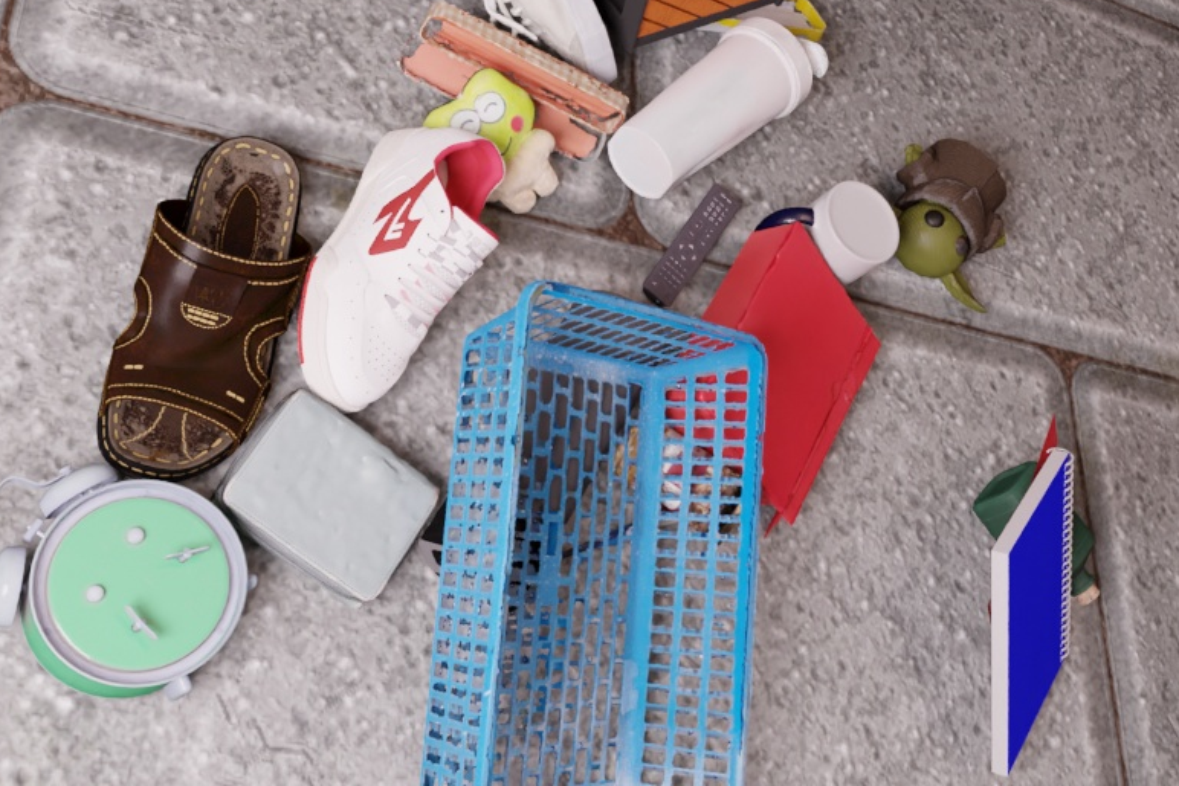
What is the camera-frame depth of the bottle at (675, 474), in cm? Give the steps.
Opposite edges: (610, 466), (742, 466)
True size across the view ≈ 10.1 cm
Apparent size = 742 - 610 = 132 px
Focal length ≈ 1400 px
Depth = focal length · true size / apparent size = 1400 · 10.1 / 132 = 107.1 cm
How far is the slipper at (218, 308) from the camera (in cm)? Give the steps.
Opposite edges: (262, 138), (157, 479)
True size across the view ≈ 24.1 cm
Apparent size = √((262 - 157)² + (479 - 138)²) = 357 px
Depth = focal length · true size / apparent size = 1400 · 24.1 / 357 = 94.5 cm
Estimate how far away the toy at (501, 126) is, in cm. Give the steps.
Opposite edges: (464, 84), (555, 190)
True size across the view ≈ 11.2 cm
Apparent size = √((555 - 464)² + (190 - 84)²) = 140 px
Depth = focal length · true size / apparent size = 1400 · 11.2 / 140 = 112.0 cm
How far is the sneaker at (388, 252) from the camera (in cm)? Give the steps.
Opposite edges: (470, 133), (323, 398)
True size across the view ≈ 21.8 cm
Apparent size = √((470 - 323)² + (398 - 133)²) = 303 px
Depth = focal length · true size / apparent size = 1400 · 21.8 / 303 = 100.7 cm
